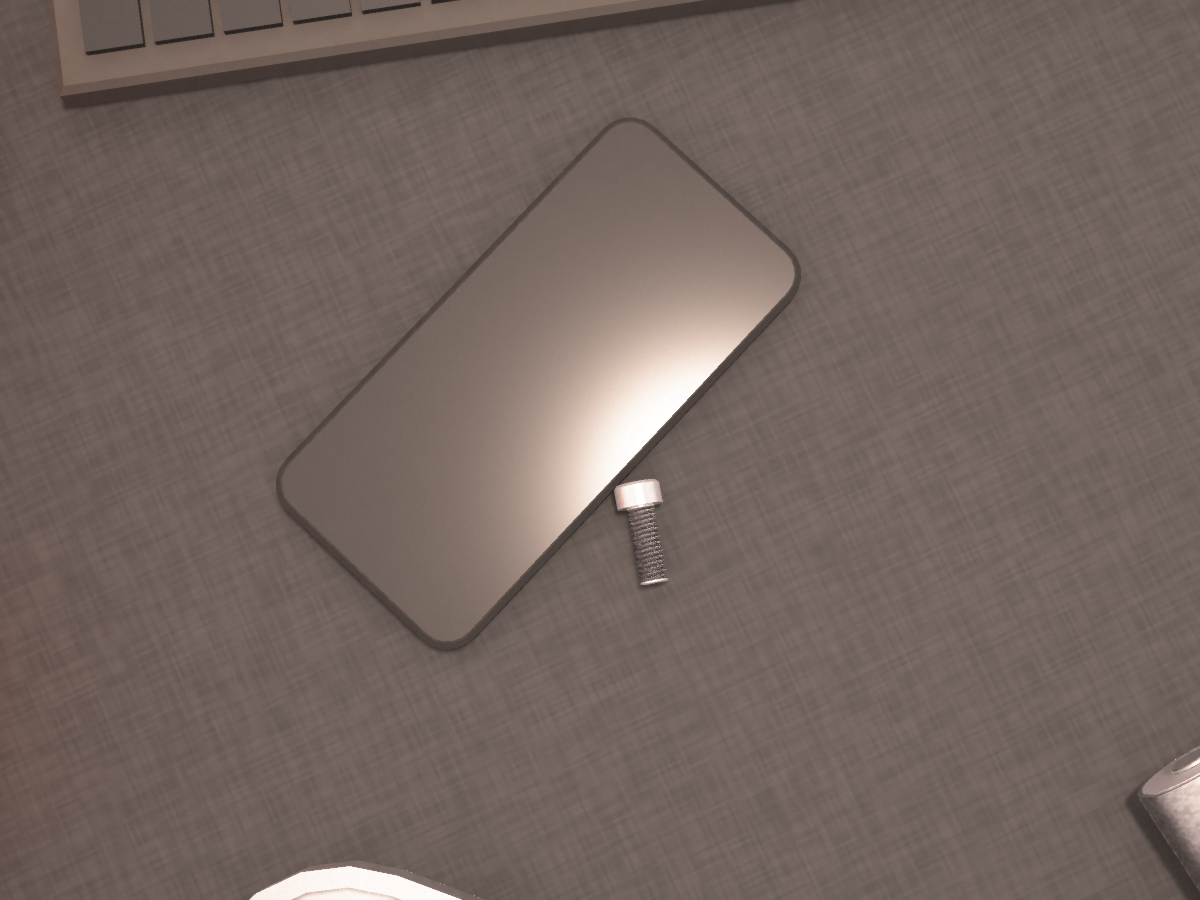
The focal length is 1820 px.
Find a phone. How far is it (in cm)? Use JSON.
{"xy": [538, 382], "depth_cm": 49.2}
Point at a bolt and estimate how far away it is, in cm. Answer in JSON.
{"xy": [643, 525], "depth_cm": 48.6}
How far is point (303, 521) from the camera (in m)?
0.489
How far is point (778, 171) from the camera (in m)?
0.507
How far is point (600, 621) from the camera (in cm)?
49.3
